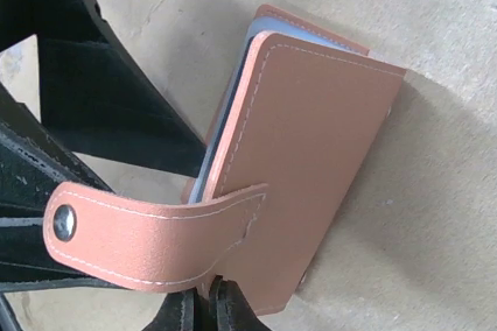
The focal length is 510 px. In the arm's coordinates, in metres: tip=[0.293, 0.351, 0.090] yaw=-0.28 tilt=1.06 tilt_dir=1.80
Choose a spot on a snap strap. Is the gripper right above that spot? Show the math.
Snap strap: at (154, 234)
Where the gripper would land: (332, 283)
Gap right in the picture ≈ 0.012 m, after correcting for the viewing angle (in raw pixels, the point is left of the landing spot)
Gap up in the picture ≈ 0.018 m
Picture right, in the arm's axes = (cos(yaw), sin(yaw)) = (cos(-0.28), sin(-0.28)) = (0.961, -0.276)
Picture up, in the arm's axes = (-sin(yaw), cos(yaw)) = (0.276, 0.961)
Move = gap right × picture right + gap up × picture up = 0.012 × (0.961, -0.276) + 0.018 × (0.276, 0.961) = (0.017, 0.014) m
Target = tip + move = (0.293, 0.351) + (0.017, 0.014) = (0.310, 0.365) m
Distance to move = √(0.017² + 0.014²) = 0.022 m
Lined up (within 0.02 m)? 0.022 ≥ 0.02, so no
